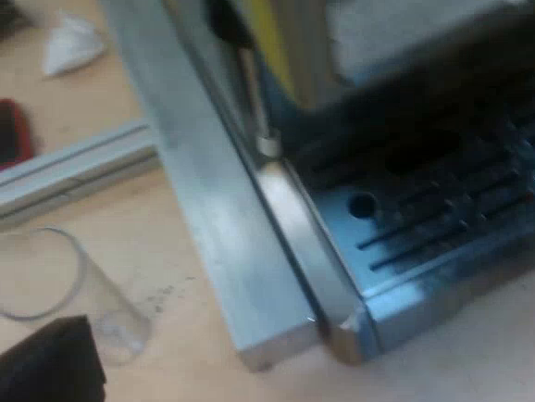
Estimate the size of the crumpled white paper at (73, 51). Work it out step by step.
True span ≈ 5.4 cm
Edge pixels: (66, 73), (85, 18)
Span in the image = sqrt((85 - 66)^2 + (73 - 18)^2) = 58 px
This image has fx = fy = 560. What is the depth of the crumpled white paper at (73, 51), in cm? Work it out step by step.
Depth = focal length * true span / span in the image = 560 * 5.4 / 58 = 52.1 cm
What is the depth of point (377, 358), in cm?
36.6
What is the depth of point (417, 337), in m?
0.370
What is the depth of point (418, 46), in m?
0.180
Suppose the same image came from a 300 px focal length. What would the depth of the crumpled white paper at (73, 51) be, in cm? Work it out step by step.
Depth = focal length * true span / span in the image = 300 * 5.4 / 58 = 27.9 cm
